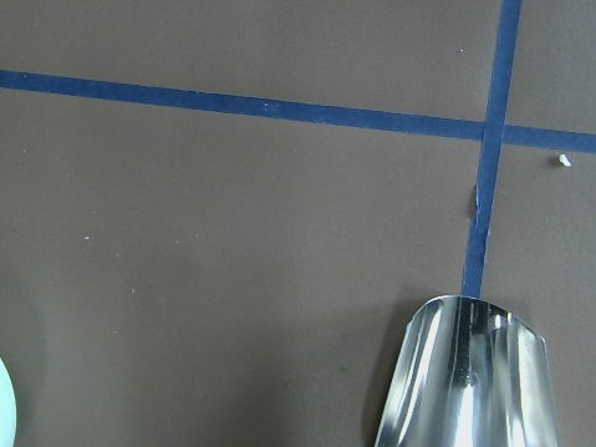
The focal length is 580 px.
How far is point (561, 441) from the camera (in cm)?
31.4
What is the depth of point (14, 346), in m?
0.332
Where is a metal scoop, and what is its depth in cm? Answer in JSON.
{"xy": [468, 440], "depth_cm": 29.9}
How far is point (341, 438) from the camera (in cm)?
32.1
